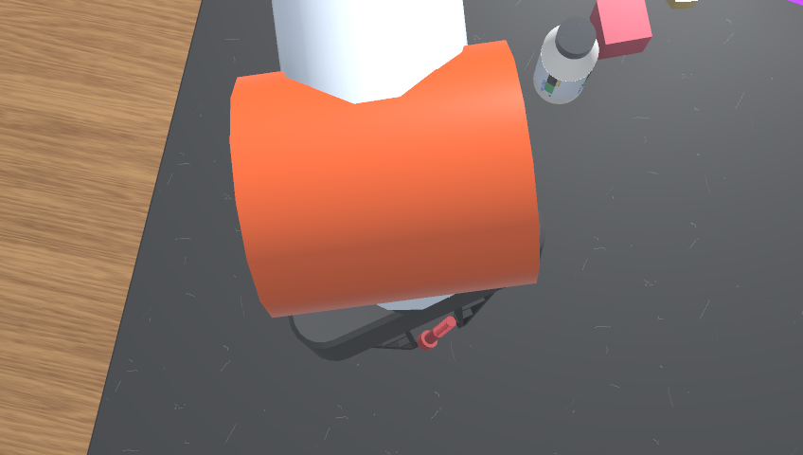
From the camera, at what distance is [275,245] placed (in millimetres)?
285

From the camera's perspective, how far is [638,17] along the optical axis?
2.580 feet

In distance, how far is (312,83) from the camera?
0.293m

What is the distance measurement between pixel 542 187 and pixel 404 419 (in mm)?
233

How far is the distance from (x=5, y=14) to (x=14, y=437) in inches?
31.80

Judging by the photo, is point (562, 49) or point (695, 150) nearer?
point (562, 49)

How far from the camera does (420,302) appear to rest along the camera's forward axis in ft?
1.201

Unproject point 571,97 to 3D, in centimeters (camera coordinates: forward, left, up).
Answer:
(80.4, -14.8, 11.3)

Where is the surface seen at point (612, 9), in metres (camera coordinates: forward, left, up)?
(0.789, -0.180, 0.186)

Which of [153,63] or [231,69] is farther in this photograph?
[153,63]

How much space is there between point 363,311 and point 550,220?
395 mm

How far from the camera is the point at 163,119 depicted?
1754mm

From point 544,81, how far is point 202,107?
1.003 feet

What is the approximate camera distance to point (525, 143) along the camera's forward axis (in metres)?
0.279

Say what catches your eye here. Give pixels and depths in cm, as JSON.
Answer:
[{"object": "bottle", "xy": [566, 61], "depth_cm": 72.7}]

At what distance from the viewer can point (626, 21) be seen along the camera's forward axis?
0.786 m

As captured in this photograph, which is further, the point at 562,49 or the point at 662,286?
the point at 662,286

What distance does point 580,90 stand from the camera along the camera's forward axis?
0.803 meters
